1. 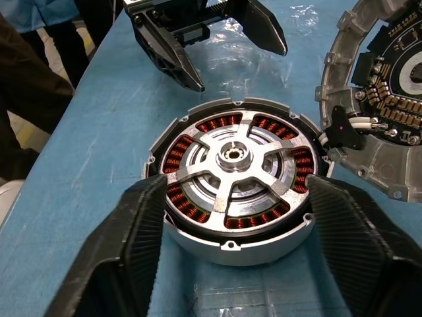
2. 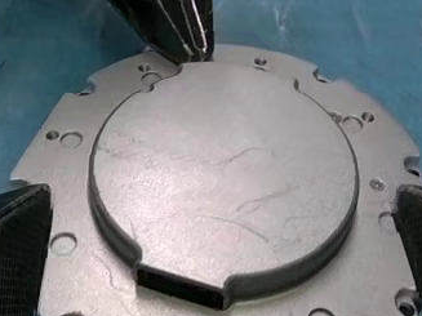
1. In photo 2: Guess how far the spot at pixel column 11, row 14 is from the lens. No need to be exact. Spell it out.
Two hundred six millimetres.
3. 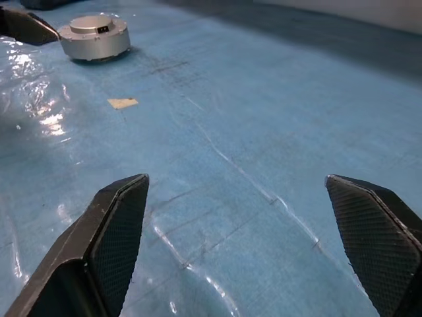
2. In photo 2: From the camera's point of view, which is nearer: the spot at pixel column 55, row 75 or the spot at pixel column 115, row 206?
The spot at pixel column 115, row 206.
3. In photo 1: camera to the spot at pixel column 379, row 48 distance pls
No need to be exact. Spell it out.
One hundred ten millimetres.
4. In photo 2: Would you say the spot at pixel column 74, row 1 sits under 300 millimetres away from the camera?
Yep.
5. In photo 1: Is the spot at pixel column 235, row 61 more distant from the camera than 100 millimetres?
Yep.
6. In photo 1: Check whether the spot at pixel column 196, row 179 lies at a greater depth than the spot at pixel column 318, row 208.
Yep.
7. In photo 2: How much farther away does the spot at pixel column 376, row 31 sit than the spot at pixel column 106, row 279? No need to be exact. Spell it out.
One hundred fifteen millimetres.
